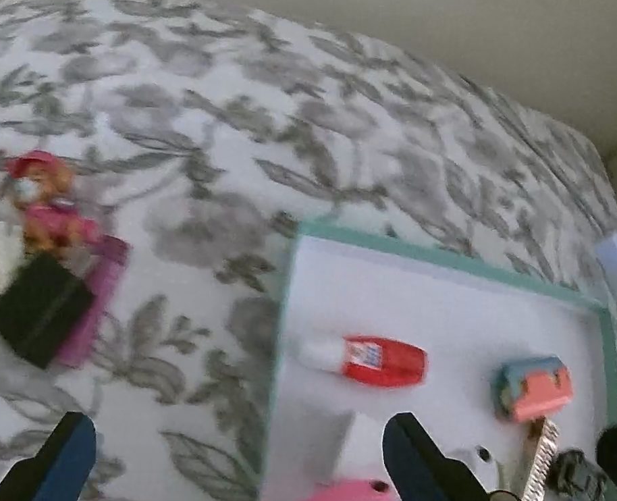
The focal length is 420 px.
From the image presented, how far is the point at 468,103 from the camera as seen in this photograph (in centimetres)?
41.0

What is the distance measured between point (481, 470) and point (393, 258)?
14.0 centimetres

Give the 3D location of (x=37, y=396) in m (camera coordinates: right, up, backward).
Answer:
(-0.145, -0.076, -0.179)

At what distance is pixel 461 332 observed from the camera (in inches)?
10.58

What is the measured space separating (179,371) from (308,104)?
0.770 feet

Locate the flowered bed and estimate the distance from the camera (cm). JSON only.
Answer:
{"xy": [171, 113], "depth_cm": 27.8}

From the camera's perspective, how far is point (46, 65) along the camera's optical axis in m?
0.292

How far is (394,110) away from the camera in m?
0.361

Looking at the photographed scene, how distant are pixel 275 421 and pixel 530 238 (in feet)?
0.912

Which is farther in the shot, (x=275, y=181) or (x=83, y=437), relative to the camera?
(x=275, y=181)

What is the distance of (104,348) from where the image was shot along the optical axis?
0.203 metres

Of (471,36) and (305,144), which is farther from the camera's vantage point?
(471,36)

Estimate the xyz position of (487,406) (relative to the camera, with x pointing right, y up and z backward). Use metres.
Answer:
(0.125, -0.099, -0.249)

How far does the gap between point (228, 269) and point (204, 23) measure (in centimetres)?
27.1

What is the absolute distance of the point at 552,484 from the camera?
223 millimetres

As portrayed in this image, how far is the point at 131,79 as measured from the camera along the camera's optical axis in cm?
30.2

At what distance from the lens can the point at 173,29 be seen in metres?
0.347

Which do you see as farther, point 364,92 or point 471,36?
point 471,36
